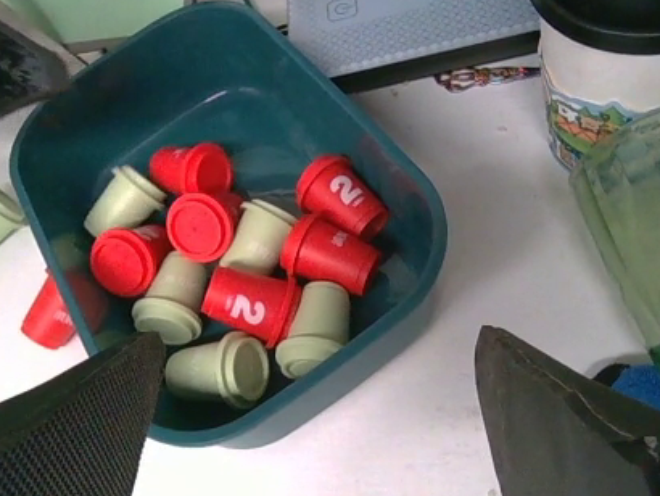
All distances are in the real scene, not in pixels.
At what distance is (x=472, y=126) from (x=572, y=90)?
0.089 meters

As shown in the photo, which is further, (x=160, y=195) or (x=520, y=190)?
(x=160, y=195)

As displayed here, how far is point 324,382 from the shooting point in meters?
0.249

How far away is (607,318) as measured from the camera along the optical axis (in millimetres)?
289

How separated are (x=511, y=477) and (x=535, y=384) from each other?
2.6cm

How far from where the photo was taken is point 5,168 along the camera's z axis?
0.443 metres

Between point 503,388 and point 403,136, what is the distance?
0.257 meters

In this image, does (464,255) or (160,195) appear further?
(160,195)

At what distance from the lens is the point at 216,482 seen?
296mm

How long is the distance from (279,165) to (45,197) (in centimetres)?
13.2

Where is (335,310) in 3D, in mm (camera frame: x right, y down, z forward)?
(3, 29, 296)

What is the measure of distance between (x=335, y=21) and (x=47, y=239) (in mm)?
195

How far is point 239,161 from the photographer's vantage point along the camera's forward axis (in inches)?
15.17

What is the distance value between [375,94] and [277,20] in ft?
0.350

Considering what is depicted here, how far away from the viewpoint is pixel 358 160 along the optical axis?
1.078ft

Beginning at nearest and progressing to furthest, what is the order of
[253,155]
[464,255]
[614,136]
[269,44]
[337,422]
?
1. [614,136]
2. [337,422]
3. [464,255]
4. [269,44]
5. [253,155]

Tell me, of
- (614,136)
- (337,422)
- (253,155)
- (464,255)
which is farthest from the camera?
(253,155)

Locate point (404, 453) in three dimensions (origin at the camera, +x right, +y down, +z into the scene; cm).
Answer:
(3.4, 9.2, 28.1)

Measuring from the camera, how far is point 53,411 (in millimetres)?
93

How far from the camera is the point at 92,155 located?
39.4 centimetres

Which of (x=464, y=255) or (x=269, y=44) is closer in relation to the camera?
(x=464, y=255)

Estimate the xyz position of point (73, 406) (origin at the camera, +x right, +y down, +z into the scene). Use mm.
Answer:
(-41, 25, 99)

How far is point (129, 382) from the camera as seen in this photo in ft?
0.419
